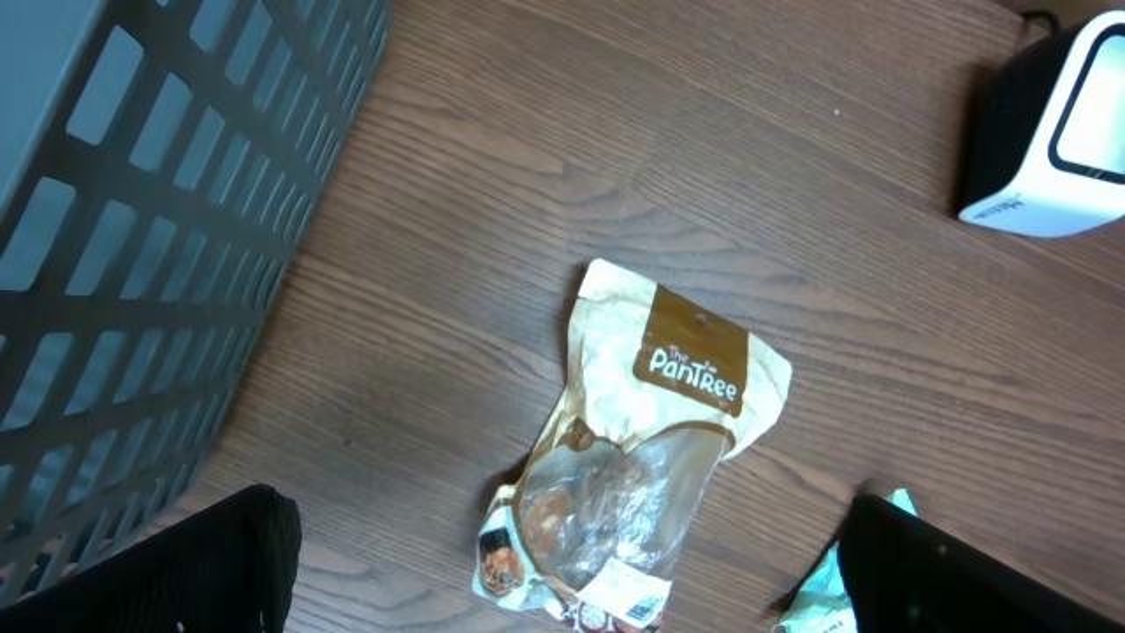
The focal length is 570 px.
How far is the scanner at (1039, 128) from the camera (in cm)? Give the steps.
Physical size ≈ 13.0 cm
Opposite edges: (1039, 41), (1039, 236)
Size in the image = 236 − 41 = 195 px
Distance = focal length × physical size / size in the image = 570 × 13.0 / 195 = 38.0 cm
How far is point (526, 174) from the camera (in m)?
0.38
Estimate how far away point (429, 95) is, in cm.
37.0
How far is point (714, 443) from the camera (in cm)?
33.1
